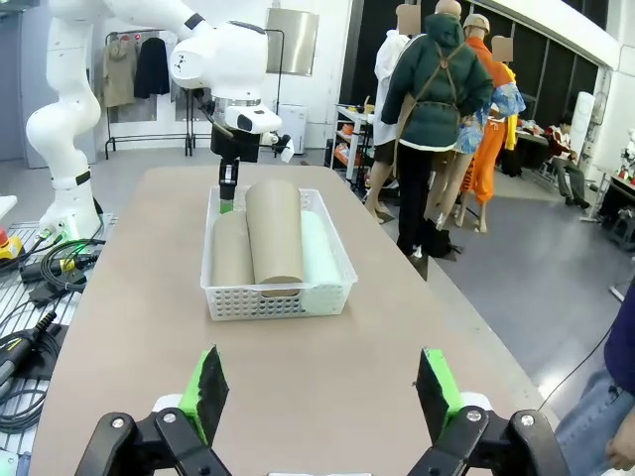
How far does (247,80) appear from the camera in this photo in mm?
531

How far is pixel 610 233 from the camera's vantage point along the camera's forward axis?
3459 mm

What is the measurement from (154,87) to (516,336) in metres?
3.873

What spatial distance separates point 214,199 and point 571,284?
2785 mm

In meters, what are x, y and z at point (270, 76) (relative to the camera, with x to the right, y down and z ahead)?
(-0.562, -1.883, 3.625)

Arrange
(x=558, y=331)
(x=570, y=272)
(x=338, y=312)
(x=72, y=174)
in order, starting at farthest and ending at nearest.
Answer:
(x=570, y=272) > (x=558, y=331) > (x=72, y=174) > (x=338, y=312)

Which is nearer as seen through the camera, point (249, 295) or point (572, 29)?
point (249, 295)

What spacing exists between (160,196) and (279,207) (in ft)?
1.538

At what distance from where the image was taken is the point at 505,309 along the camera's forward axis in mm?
2016

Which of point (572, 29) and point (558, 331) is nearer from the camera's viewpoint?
point (558, 331)

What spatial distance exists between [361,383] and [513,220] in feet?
11.184

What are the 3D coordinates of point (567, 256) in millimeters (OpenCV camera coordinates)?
(2250, 74, 2767)

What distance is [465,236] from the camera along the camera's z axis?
2.804 metres

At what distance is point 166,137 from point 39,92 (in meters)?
1.612

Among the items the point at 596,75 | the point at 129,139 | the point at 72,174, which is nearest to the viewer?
the point at 72,174

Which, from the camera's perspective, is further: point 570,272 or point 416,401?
point 570,272

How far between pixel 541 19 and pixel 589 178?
314.0 centimetres

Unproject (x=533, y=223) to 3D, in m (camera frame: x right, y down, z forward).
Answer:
(2.199, -0.256, 3.292)

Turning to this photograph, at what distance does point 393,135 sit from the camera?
217.4 centimetres

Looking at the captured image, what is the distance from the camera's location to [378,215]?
2.770 metres

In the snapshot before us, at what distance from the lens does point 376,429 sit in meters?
0.369

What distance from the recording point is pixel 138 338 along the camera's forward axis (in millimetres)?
436

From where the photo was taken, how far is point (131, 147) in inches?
143.08
